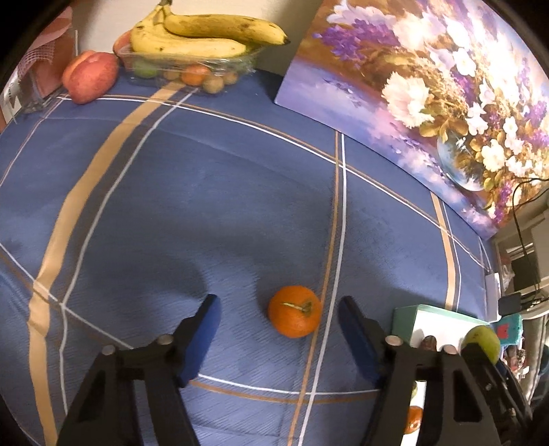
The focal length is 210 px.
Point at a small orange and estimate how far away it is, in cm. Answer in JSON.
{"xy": [294, 311], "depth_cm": 12.4}
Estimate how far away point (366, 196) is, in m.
0.22
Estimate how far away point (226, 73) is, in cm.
18.9
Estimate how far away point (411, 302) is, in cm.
19.1
